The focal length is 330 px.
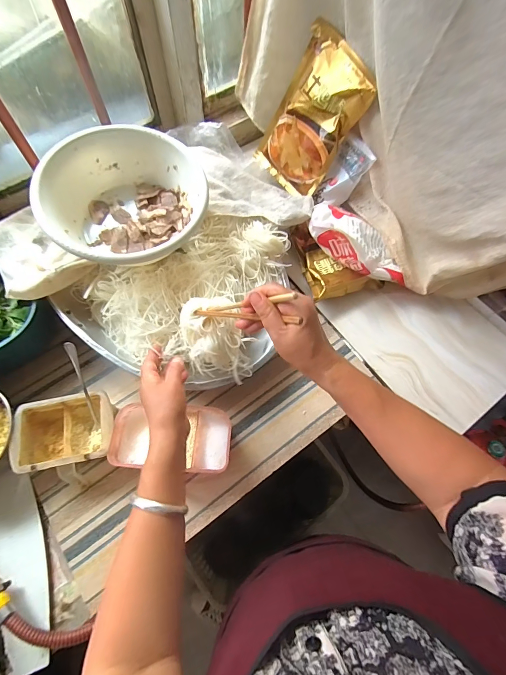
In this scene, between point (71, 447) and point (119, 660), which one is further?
point (71, 447)

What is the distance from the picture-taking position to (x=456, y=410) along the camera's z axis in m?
0.586

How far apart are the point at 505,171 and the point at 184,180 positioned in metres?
0.495

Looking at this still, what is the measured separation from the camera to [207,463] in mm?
515

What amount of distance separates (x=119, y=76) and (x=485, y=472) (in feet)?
2.788

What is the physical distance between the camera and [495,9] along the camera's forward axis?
39.9 centimetres

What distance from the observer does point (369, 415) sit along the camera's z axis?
0.362 meters

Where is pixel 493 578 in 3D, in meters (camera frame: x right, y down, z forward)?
(0.175, 0.175, 0.243)

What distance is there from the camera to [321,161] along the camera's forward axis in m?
0.703

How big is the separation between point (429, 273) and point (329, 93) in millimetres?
388

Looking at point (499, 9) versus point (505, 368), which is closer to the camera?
point (499, 9)

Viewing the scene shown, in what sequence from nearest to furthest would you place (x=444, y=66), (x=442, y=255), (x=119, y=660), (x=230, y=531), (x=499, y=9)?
(x=119, y=660)
(x=499, y=9)
(x=444, y=66)
(x=442, y=255)
(x=230, y=531)

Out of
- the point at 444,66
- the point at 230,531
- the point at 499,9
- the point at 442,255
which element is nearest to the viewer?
the point at 499,9

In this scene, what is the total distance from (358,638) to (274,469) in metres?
0.332

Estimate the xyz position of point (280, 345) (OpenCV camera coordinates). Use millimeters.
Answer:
(30, 8, 367)

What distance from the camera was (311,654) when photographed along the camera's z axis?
0.727 feet

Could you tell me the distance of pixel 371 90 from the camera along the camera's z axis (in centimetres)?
58.4

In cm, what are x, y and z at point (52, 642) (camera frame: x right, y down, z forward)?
(-27.5, 41.9, 45.7)

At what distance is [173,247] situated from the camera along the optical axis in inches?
21.14

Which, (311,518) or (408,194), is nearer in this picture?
(408,194)

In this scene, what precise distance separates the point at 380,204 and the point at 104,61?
58.8 centimetres

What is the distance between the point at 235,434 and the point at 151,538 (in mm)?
241

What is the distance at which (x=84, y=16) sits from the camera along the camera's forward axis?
758 millimetres
